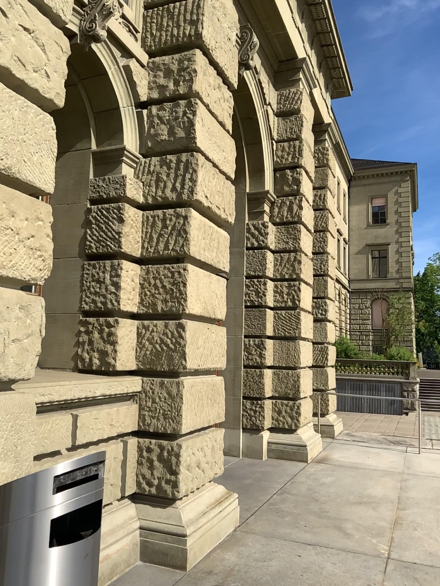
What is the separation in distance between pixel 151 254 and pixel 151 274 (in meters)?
0.19

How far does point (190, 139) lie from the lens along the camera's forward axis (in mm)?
4469

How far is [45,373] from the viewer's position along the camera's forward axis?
3.35 meters

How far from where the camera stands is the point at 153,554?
3900 mm

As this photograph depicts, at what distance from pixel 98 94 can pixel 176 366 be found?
2.56m

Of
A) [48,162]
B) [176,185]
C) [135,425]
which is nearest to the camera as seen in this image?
[48,162]

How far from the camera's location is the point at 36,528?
66.8 inches

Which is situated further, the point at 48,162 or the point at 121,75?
the point at 121,75

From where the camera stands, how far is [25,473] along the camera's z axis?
7.72ft

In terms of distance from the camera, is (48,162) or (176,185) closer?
(48,162)

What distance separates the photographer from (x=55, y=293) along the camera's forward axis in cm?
439

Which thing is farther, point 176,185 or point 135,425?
point 176,185

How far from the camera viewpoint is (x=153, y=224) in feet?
14.5

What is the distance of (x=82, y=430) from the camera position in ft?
11.8

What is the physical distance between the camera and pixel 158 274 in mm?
4344

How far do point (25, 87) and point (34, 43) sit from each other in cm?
28

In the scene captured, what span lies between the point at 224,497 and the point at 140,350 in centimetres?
158

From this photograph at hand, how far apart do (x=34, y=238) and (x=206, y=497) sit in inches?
113

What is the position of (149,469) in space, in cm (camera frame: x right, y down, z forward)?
(-59, 154, 413)

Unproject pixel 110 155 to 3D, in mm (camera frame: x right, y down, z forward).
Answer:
(-1001, -1203, 4496)

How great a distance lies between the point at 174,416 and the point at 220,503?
3.04 feet

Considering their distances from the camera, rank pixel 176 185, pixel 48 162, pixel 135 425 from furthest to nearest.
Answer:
pixel 176 185 > pixel 135 425 > pixel 48 162

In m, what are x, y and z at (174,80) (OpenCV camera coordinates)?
(-0.42, -1.94, 4.59)
